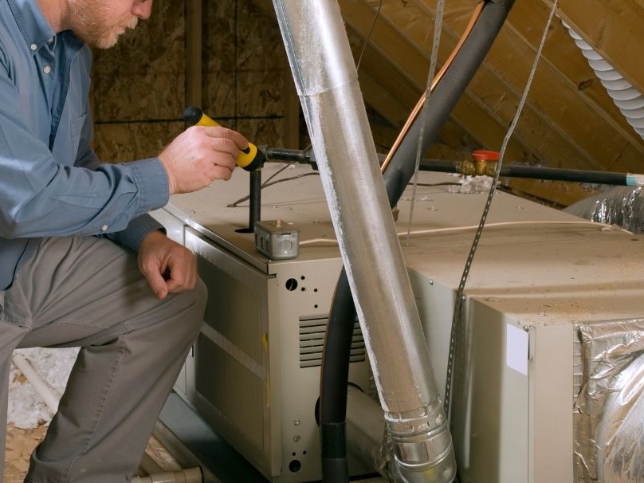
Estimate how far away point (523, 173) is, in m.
1.69
